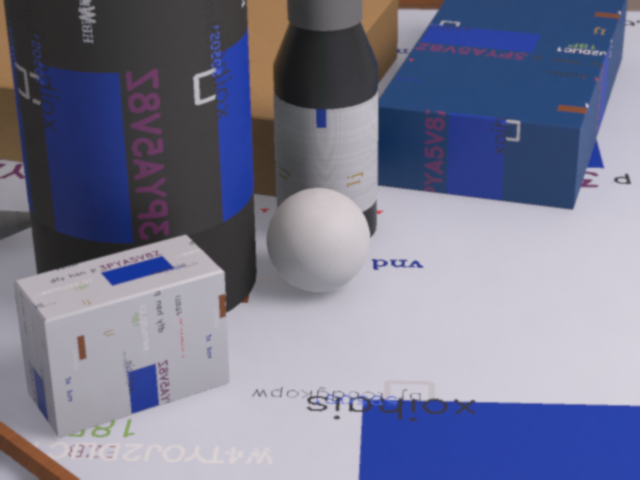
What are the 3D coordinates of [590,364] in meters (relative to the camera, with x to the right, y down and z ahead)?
(0.099, 0.045, 0.528)

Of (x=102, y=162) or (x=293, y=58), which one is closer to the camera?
(x=102, y=162)

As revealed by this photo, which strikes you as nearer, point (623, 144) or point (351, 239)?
point (351, 239)

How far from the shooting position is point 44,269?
55.7cm

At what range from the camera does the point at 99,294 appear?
0.483 metres

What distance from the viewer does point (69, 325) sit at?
475 mm

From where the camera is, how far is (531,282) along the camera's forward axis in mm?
580

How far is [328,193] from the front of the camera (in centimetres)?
56.2

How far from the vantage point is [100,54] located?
0.495m

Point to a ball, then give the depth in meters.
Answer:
(318, 240), 0.550 meters

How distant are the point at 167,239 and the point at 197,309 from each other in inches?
1.71

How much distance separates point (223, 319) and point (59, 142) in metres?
0.087

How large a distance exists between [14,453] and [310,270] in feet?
0.451

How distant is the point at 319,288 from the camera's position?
563 millimetres

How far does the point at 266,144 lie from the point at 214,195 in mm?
106

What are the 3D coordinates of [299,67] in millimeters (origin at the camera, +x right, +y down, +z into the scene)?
(-8, -68, 571)

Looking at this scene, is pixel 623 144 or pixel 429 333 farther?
pixel 623 144

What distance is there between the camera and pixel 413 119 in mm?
636
